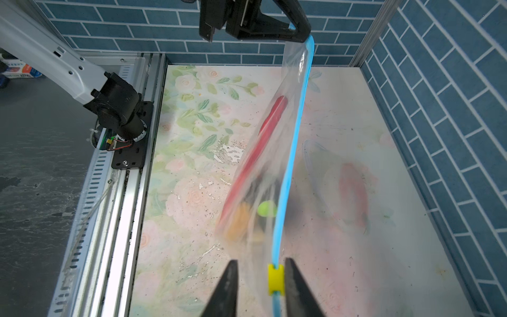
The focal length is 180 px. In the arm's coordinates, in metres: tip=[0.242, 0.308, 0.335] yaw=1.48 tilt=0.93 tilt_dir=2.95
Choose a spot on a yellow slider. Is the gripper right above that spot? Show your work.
Yellow slider: at (275, 279)
Going straight down, the gripper lands at: (256, 268)
Gap right in the picture ≈ 0.007 m
Gap up in the picture ≈ -0.003 m
Picture right, in the arm's axes = (cos(yaw), sin(yaw)) = (cos(1.48), sin(1.48)) = (0.091, 0.996)
Picture up, in the arm's axes = (-sin(yaw), cos(yaw)) = (-0.996, 0.091)
Move = gap right × picture right + gap up × picture up = 0.007 × (0.091, 0.996) + (-0.003) × (-0.996, 0.091) = (0.004, 0.007) m
New position = tip + move = (0.242, 0.308) + (0.004, 0.007) = (0.246, 0.315) m
Distance to move = √(0.004² + 0.007²) = 0.008 m
Lined up (within 0.02 m)? 0.008 < 0.02, so yes
